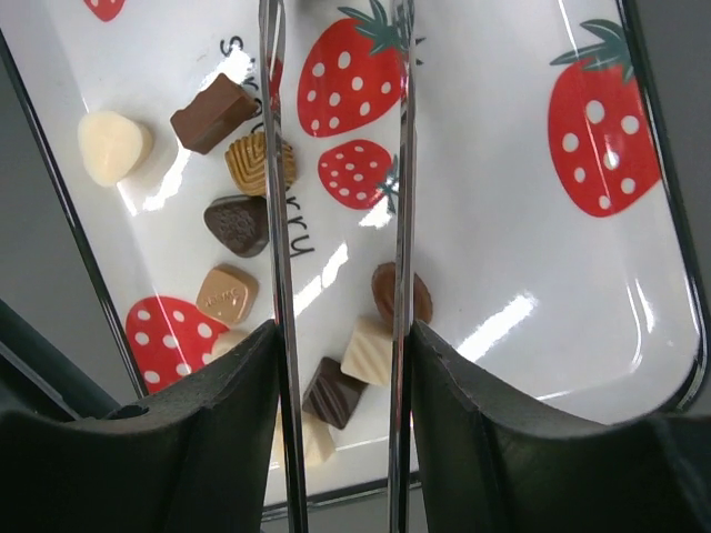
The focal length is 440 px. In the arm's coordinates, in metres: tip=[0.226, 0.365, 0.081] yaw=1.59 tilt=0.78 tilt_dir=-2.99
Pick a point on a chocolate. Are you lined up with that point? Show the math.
Chocolate: at (223, 106)
Spot straight below the gripper: (362, 299)
Offset right in the picture ≈ -0.061 m
Offset up in the picture ≈ 0.088 m
Picture right, in the arm's axes = (cos(yaw), sin(yaw)) = (cos(1.59), sin(1.59)) = (-0.019, 1.000)
Picture up, in the arm's axes = (-sin(yaw), cos(yaw)) = (-1.000, -0.019)
Move = offset right × picture right + offset up × picture up = -0.061 × (-0.019, 1.000) + 0.088 × (-1.000, -0.019) = (-0.087, -0.063) m
New position = tip + move = (0.226, 0.365) + (-0.087, -0.063) = (0.139, 0.302) m
Length of the move = √((-0.087)² + (-0.063)²) = 0.107 m
Lined up (within 0.02 m)? 0.107 ≥ 0.02, so no
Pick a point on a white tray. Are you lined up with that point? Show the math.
White tray: at (569, 300)
Spot straight below the gripper: (362, 299)
Offset right in the picture ≈ 0.096 m
Offset up in the picture ≈ 0.003 m
Picture right, in the arm's axes = (cos(yaw), sin(yaw)) = (cos(1.59), sin(1.59)) = (-0.019, 1.000)
Picture up, in the arm's axes = (-sin(yaw), cos(yaw)) = (-1.000, -0.019)
Move = offset right × picture right + offset up × picture up = 0.096 × (-0.019, 1.000) + 0.003 × (-1.000, -0.019) = (-0.005, 0.096) m
New position = tip + move = (0.226, 0.365) + (-0.005, 0.096) = (0.221, 0.461) m
Length of the move = √((-0.005)² + 0.096²) = 0.096 m
Lined up (within 0.02 m)? 0.096 ≥ 0.02, so no
